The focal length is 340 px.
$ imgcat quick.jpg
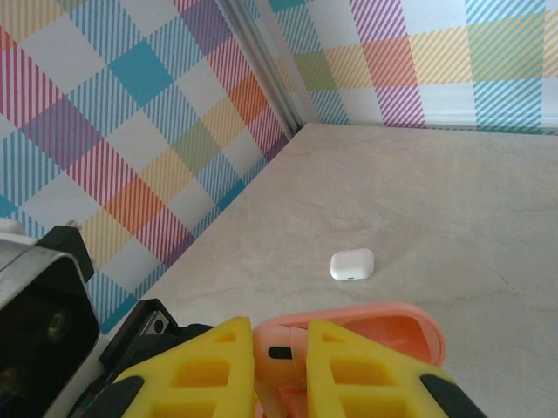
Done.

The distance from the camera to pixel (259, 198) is 70.3 cm.
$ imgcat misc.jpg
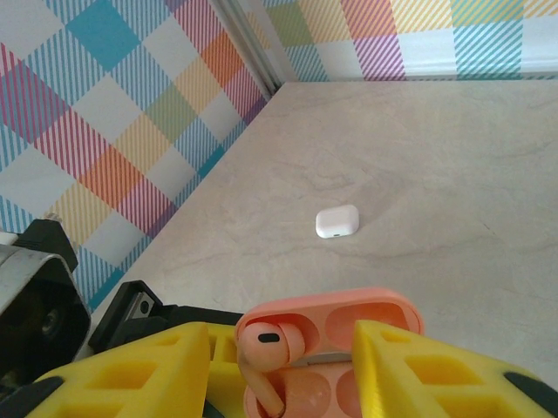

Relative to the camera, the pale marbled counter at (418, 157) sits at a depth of 48.9 cm.
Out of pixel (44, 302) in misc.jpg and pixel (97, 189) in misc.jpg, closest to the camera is pixel (44, 302) in misc.jpg.
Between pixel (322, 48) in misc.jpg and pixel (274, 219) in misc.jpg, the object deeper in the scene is pixel (322, 48) in misc.jpg.
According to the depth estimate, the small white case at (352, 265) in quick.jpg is 45.9 cm from the camera.
